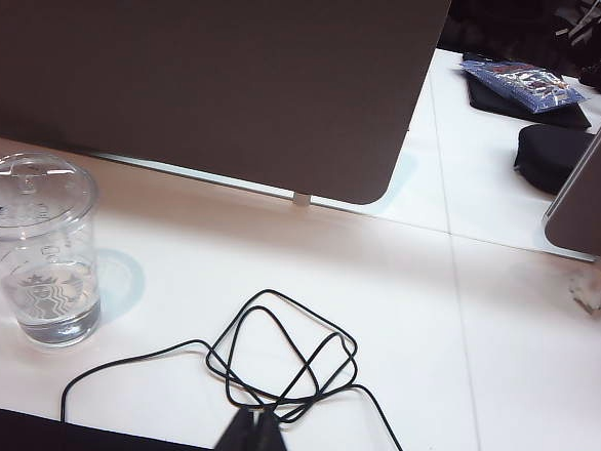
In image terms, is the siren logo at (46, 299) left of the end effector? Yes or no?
Yes
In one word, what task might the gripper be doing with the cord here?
Unclear
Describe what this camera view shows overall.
A white tabletop is seen from above, with a dark panel that looks like a monitor or laptop lid across the top and part of another at the right. A clear cup stands on the left, and a thin cord lies loosely bunched near the bottom. A shiny packet and some dark items sit farther back at the upper right.
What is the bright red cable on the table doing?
The cable is black, not red; it's loosely coiled.
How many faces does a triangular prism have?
A triangular prism has five faces.
